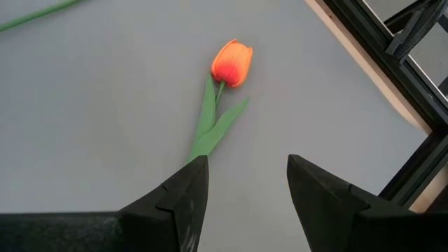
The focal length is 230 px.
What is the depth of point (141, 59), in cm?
22.1
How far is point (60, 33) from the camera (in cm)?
21.4
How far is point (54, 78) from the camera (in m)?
0.21
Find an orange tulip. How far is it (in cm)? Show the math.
Location: (231, 63)
Edge pixels: (223, 81), (242, 43)
Span in the image = sqrt((242 - 223)^2 + (81 - 43)^2) = 42 px
Actual span: about 4.0 cm
Depth = focal length * actual span / span in the image = 230 * 4.0 / 42 = 21.9 cm
